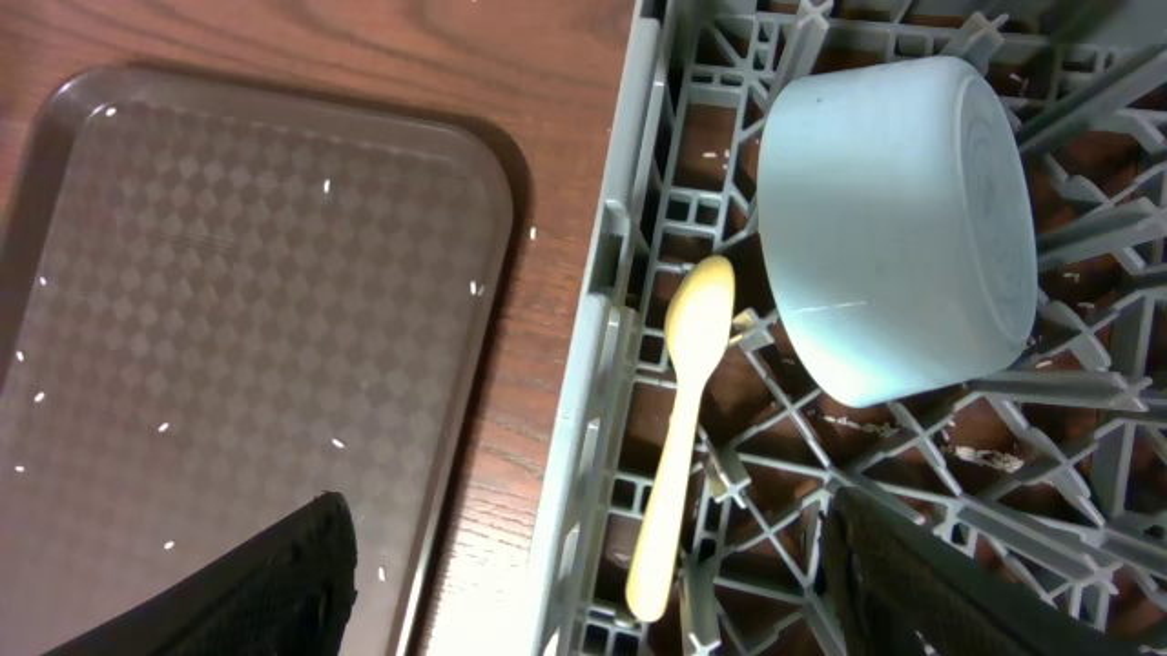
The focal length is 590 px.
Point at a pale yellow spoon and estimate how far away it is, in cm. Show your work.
Position in the image: (673, 438)
Endpoints: (655, 620), (708, 258)
Size in the image = √((708 − 655)² + (620 − 258)²) = 366 px
Actual size ≈ 15.4 cm
Depth = focal length × actual size ÷ size in the image = 590 × 15.4 ÷ 366 = 24.8 cm
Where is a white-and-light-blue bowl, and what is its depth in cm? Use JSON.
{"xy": [894, 217], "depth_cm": 16.1}
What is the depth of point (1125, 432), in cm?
23.4
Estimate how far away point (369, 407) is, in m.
0.306
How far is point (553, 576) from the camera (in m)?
0.190
